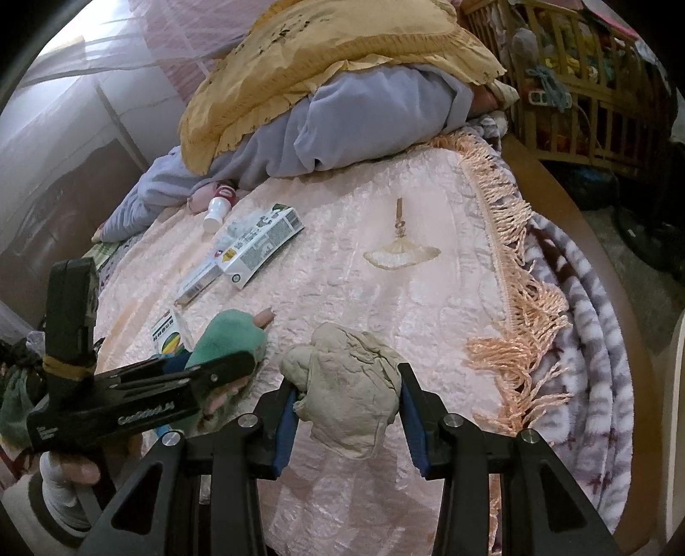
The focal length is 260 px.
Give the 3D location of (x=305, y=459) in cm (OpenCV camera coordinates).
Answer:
(-2.5, 9.6, 14.2)

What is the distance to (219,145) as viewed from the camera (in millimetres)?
453

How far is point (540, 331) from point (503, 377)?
39 millimetres

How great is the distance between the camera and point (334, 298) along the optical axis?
0.757 ft

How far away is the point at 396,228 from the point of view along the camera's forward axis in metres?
0.252

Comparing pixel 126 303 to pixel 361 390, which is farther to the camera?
pixel 126 303

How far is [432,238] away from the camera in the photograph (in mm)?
221

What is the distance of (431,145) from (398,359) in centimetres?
34.2

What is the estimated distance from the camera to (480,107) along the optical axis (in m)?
0.283

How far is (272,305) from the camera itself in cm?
26.7

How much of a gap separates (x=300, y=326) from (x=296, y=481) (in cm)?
12.8

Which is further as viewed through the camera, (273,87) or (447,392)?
(273,87)

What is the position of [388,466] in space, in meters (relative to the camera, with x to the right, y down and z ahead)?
(0.024, 0.088, 0.122)

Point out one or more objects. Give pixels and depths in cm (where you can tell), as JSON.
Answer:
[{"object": "crumpled beige sock", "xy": [349, 394], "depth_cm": 8.9}, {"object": "wooden crib", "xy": [591, 77]}]

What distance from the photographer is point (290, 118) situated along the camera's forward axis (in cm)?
34.4

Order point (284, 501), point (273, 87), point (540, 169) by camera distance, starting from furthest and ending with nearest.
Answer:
point (273, 87)
point (540, 169)
point (284, 501)

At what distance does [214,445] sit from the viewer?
6.8 centimetres

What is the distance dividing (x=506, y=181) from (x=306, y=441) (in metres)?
0.295
